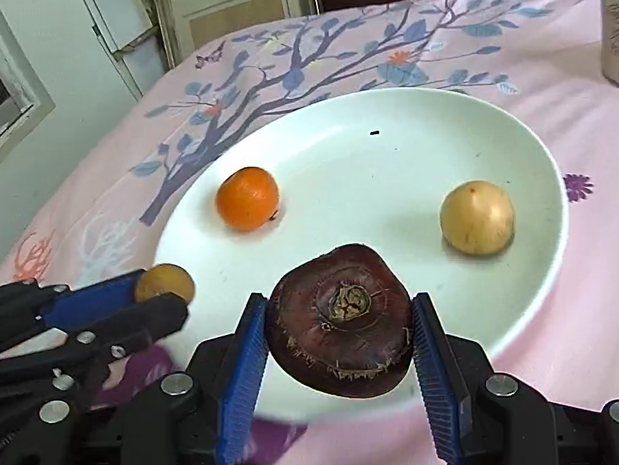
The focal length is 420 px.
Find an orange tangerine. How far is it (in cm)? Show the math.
Position in the image: (248, 197)
Edge pixels: (220, 218), (275, 181)
Span in the image = sqrt((275 - 220)^2 + (218 - 181)^2) = 66 px
Physical span ≈ 4.6 cm
Distance from the camera = focal length * physical span / span in the image = 420 * 4.6 / 66 = 29.3 cm
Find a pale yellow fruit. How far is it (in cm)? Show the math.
Position in the image: (477, 218)
Edge pixels: (477, 180), (477, 256)
Span in the image = 256 - 180 = 76 px
Physical span ≈ 4.0 cm
Distance from the camera = focal length * physical span / span in the image = 420 * 4.0 / 76 = 22.1 cm
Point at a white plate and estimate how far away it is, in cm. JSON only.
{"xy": [408, 128], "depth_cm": 32.0}
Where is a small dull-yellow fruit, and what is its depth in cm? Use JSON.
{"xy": [164, 281], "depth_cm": 17.4}
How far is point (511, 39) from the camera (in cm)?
39.4
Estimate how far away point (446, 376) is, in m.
0.080
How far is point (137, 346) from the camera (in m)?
0.142
